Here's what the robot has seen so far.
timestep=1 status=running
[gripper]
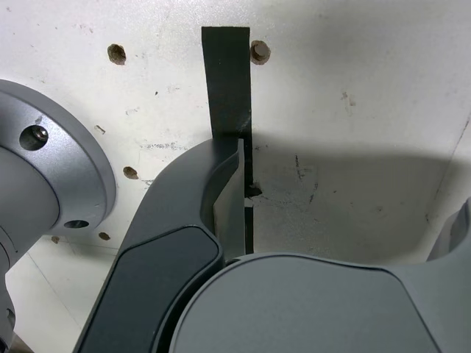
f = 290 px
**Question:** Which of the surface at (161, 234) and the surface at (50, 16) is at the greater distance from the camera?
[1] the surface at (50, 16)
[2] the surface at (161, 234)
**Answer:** 1

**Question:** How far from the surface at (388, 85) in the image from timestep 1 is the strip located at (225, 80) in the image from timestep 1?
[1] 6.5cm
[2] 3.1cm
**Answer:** 1

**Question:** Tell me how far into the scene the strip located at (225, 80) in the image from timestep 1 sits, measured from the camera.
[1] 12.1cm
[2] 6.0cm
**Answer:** 1

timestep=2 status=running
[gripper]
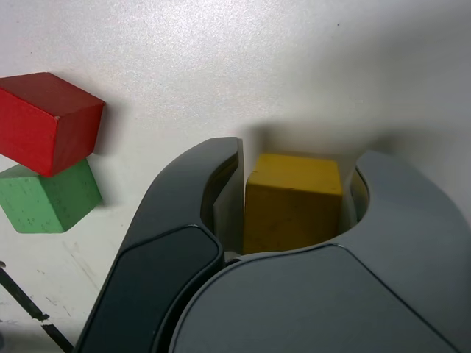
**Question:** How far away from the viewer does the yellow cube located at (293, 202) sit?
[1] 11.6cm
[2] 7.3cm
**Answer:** 1

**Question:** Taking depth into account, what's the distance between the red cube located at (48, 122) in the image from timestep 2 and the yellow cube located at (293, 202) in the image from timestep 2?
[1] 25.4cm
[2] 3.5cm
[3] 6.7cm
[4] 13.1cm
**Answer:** 4

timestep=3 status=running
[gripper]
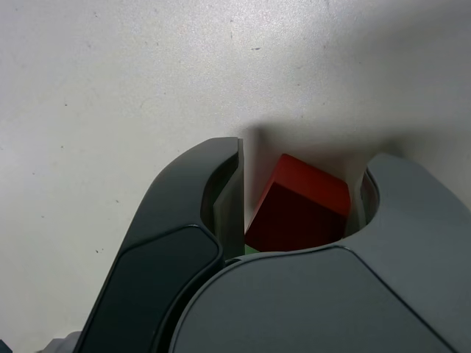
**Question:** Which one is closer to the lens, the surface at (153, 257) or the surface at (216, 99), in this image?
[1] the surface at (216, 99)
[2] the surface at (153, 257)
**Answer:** 2

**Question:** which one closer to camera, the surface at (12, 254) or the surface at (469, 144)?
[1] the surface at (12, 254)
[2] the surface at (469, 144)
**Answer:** 2

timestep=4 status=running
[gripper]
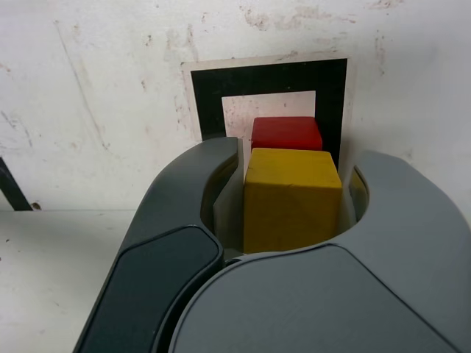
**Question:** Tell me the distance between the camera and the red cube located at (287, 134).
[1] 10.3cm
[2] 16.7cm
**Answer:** 2

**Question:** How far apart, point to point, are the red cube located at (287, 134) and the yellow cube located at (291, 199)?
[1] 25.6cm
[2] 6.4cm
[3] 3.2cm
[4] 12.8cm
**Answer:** 2

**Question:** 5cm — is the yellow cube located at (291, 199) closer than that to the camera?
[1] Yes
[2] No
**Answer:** 2

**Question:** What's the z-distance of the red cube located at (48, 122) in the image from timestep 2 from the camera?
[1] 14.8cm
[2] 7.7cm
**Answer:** 1

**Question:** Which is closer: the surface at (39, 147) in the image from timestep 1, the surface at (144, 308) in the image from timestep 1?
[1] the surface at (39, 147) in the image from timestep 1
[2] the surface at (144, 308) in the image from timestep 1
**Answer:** 2

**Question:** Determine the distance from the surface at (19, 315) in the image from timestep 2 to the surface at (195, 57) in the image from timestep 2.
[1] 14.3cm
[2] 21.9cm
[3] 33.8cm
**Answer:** 3

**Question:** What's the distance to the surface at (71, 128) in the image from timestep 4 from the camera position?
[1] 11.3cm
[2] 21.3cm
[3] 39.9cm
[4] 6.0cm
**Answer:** 2

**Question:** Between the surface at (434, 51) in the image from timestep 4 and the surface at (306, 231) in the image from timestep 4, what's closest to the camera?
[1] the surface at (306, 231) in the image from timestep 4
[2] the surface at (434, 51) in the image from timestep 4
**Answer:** 1

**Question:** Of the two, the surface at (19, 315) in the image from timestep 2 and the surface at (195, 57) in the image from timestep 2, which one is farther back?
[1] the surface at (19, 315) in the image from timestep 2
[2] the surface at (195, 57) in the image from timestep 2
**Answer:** 1

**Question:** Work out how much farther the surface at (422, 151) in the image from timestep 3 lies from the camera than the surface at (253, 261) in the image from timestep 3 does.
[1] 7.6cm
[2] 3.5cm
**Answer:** 1

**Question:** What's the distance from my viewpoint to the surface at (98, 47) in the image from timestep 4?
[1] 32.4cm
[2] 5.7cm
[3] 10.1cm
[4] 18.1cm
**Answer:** 4

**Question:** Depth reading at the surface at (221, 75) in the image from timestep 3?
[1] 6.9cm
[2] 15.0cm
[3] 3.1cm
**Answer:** 2

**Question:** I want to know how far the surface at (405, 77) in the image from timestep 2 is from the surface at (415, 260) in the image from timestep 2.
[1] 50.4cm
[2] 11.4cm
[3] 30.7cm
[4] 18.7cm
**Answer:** 2

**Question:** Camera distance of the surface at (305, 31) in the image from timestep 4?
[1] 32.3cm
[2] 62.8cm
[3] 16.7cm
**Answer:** 3

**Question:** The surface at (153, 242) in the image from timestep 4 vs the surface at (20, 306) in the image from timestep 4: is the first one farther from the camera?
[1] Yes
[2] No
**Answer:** 2

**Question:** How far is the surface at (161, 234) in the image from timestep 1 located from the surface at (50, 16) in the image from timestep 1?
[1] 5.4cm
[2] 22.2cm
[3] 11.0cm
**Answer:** 3

